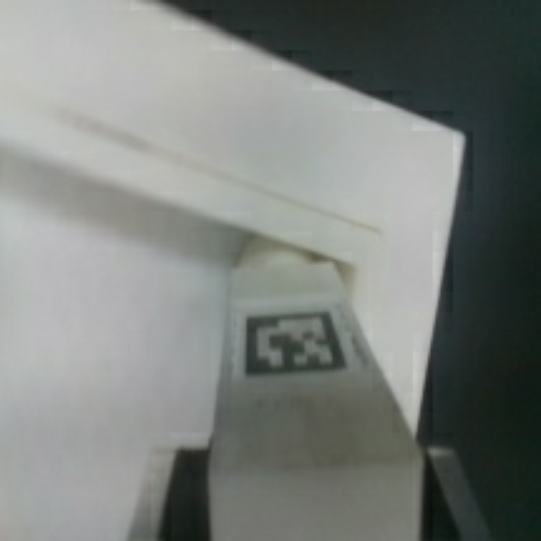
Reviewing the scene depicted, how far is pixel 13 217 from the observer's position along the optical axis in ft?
0.445

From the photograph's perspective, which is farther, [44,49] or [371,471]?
[44,49]

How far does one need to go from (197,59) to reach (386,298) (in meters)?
0.067

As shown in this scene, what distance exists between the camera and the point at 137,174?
110 millimetres

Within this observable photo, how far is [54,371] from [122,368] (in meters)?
0.024

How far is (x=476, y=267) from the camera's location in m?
0.149

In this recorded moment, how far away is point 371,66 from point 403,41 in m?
0.012

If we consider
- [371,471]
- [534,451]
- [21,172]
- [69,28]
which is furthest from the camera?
[534,451]

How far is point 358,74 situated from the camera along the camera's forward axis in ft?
0.446

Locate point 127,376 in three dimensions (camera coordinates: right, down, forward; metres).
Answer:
(-0.052, 0.022, 0.147)

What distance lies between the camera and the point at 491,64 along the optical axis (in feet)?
0.452

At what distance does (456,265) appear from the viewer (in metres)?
0.149

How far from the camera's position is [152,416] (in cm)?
15.0

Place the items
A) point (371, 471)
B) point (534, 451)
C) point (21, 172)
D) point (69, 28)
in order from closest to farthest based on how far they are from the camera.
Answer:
point (371, 471) → point (69, 28) → point (21, 172) → point (534, 451)

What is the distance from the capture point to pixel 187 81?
0.351 ft

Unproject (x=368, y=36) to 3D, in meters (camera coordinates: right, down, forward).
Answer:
(0.033, -0.045, 0.134)

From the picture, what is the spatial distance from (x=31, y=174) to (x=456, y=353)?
0.517ft

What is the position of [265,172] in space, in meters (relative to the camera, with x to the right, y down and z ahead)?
(-0.001, -0.016, 0.112)

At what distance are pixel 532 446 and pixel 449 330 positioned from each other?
0.049 meters

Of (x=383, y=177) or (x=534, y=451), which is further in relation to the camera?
(x=534, y=451)

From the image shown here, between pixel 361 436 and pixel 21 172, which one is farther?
pixel 21 172

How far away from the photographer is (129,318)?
0.143m

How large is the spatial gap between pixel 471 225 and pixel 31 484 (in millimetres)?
173
